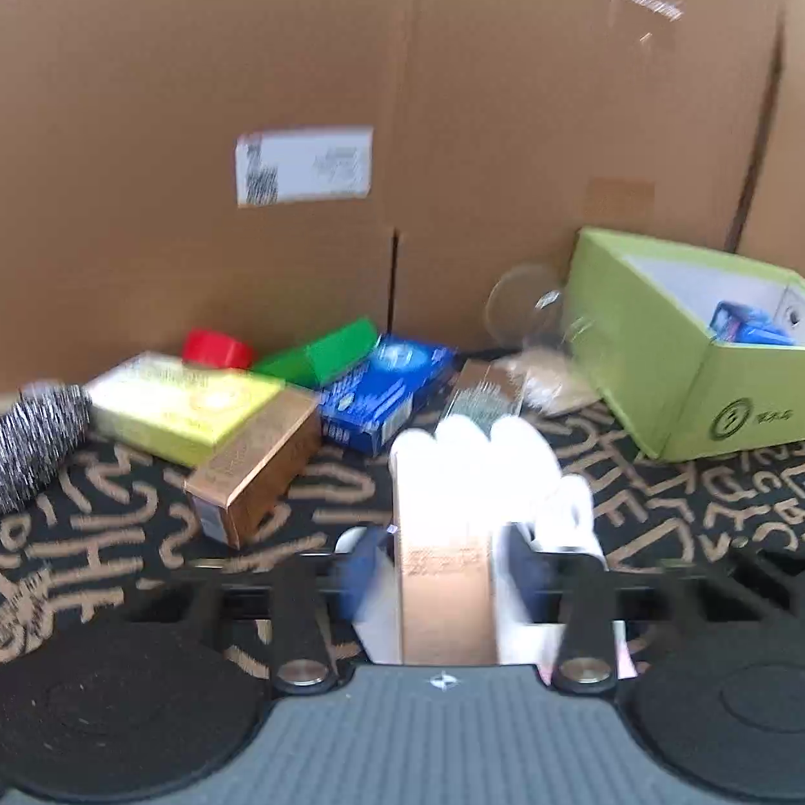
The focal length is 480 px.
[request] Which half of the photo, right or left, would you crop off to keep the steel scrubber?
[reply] right
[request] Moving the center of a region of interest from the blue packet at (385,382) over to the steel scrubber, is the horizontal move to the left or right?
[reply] left
